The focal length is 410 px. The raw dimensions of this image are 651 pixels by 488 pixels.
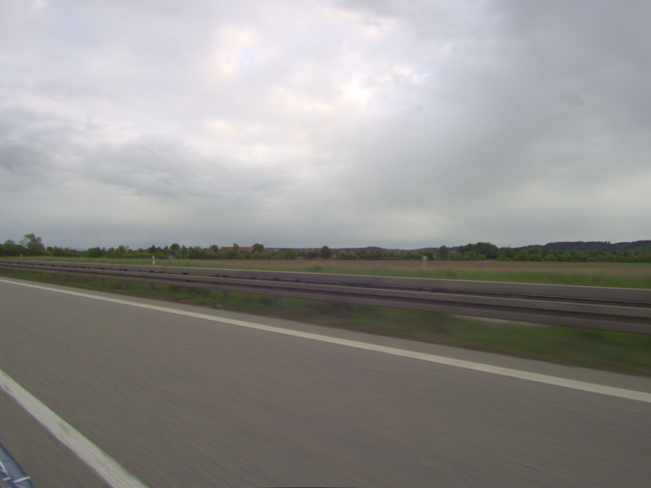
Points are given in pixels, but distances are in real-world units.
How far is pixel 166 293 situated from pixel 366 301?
799 centimetres

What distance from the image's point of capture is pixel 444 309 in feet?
21.5

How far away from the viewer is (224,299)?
11.1 meters

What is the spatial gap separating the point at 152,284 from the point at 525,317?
1057 cm

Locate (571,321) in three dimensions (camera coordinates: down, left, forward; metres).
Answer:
(0.99, -3.24, 5.47)

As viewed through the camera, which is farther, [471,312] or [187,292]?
[187,292]

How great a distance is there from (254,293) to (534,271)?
18213 millimetres

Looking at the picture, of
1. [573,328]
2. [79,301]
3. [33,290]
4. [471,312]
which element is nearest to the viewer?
[573,328]

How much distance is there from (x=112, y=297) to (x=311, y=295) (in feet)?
25.7

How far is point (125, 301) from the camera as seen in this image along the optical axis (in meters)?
11.6

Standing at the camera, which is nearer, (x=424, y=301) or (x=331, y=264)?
(x=424, y=301)

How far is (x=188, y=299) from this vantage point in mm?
11426

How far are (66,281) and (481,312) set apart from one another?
18787 mm

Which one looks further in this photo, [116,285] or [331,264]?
[331,264]

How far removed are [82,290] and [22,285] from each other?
16.2 ft

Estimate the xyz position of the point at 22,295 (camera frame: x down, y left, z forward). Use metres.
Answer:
(1.70, 10.33, 13.46)

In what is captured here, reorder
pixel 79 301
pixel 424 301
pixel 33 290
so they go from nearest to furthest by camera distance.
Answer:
pixel 424 301 < pixel 79 301 < pixel 33 290

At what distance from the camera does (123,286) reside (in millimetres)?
14962

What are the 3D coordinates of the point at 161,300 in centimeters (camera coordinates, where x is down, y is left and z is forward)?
(157, 476, 1158)

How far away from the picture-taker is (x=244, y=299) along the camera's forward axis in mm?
11379

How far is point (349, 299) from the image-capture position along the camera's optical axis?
776 centimetres

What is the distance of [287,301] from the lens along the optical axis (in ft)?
34.9

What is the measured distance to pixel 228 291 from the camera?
10121mm
